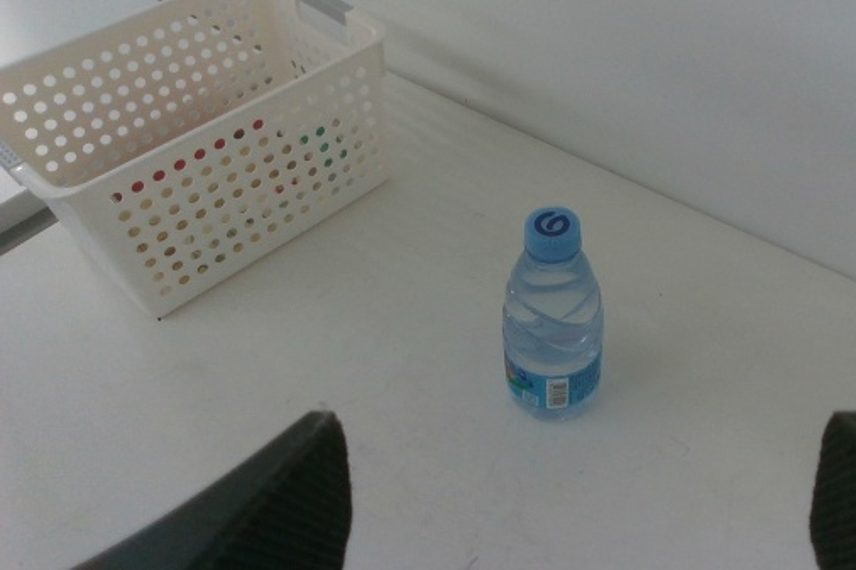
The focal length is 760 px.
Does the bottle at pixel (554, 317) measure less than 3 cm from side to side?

Nope.

